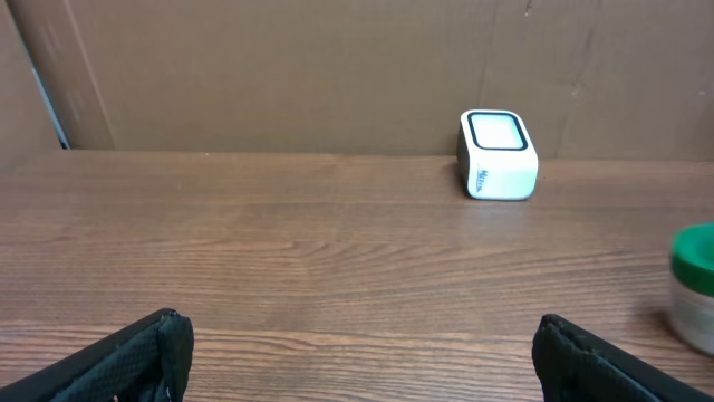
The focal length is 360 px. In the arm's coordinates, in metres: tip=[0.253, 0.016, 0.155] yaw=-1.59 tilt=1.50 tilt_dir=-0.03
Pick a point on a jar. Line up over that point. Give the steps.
Jar: at (694, 284)
Spot straight below the gripper: below the image
Error right in the image ~ 0.253 m
Error up in the image ~ 0.135 m
Image right, in the arm's axes = (cos(yaw), sin(yaw)) = (cos(-1.59), sin(-1.59)) = (-0.019, -1.000)
Image up, in the arm's axes = (-sin(yaw), cos(yaw)) = (1.000, -0.019)
Move = error right * image right + error up * image up = 0.253 * (-0.019, -1.000) + 0.135 * (1.000, -0.019) = (0.130, -0.256) m
New position = tip + move = (0.253, 0.016) + (0.130, -0.256) = (0.383, -0.240) m
Distance to move = sqrt(0.130**2 + (-0.256)**2) = 0.287 m
Already lined up (within 0.02 m)? 0.287 >= 0.02, so no
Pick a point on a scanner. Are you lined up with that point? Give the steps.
Scanner: at (499, 154)
Spot straight below the gripper: below the image
Error right in the image ~ 0.189 m
Error up in the image ~ 0.376 m
Image right, in the arm's axes = (cos(yaw), sin(yaw)) = (cos(-1.59), sin(-1.59)) = (-0.019, -1.000)
Image up, in the arm's axes = (-sin(yaw), cos(yaw)) = (1.000, -0.019)
Move = error right * image right + error up * image up = 0.189 * (-0.019, -1.000) + 0.376 * (1.000, -0.019) = (0.372, -0.196) m
New position = tip + move = (0.253, 0.016) + (0.372, -0.196) = (0.625, -0.180) m
Distance to move = sqrt(0.372**2 + (-0.196)**2) = 0.420 m
Lined up (within 0.02 m)? 0.420 >= 0.02, so no
